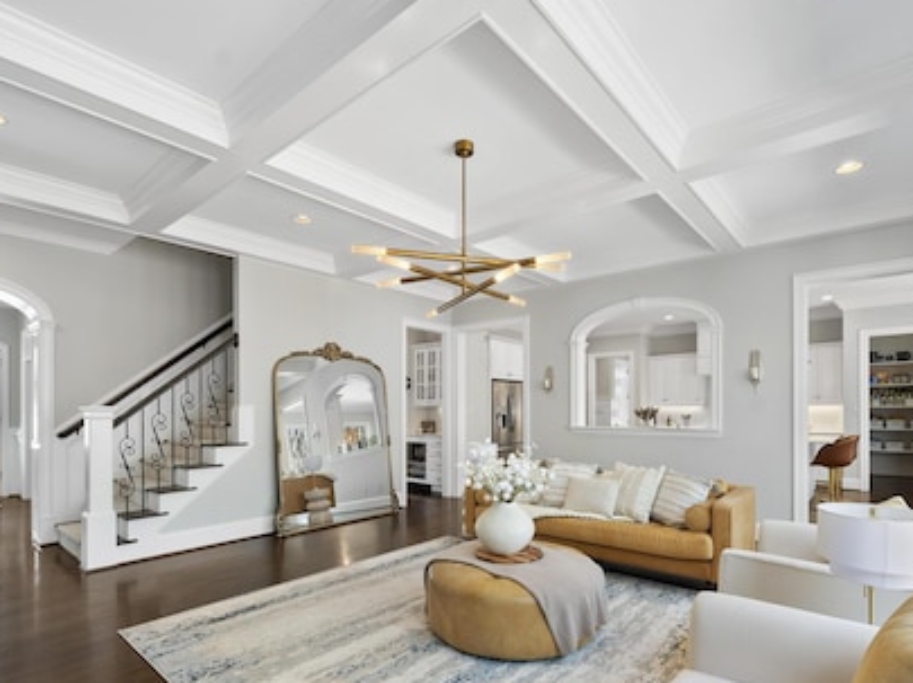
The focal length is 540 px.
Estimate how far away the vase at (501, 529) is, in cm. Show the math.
Opposite edges: (475, 529), (535, 529)
Physical span ≈ 33.6 cm
Span in pixels = 535 − 475 = 60 px
Depth = focal length × physical span ÷ span in pixels = 540 × 33.6 ÷ 60 = 302.4 cm
